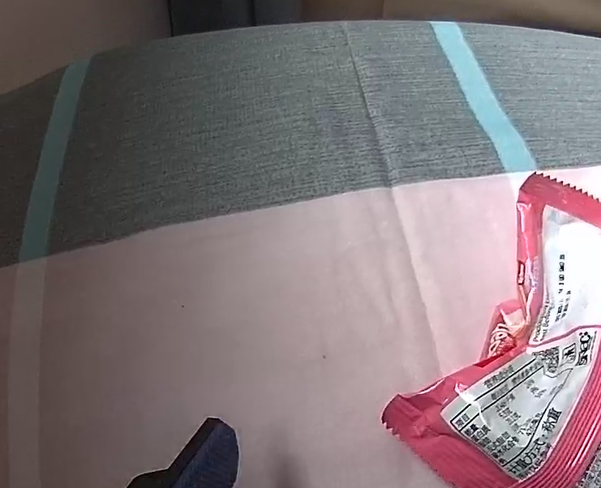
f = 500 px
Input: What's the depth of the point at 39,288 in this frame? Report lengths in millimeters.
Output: 182
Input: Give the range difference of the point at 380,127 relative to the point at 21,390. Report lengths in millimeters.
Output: 52
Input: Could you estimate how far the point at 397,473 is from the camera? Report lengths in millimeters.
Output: 134
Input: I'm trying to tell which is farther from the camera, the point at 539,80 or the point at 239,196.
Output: point at 539,80
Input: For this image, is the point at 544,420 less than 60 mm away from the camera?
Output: Nope.
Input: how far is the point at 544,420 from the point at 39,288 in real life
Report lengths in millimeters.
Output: 186
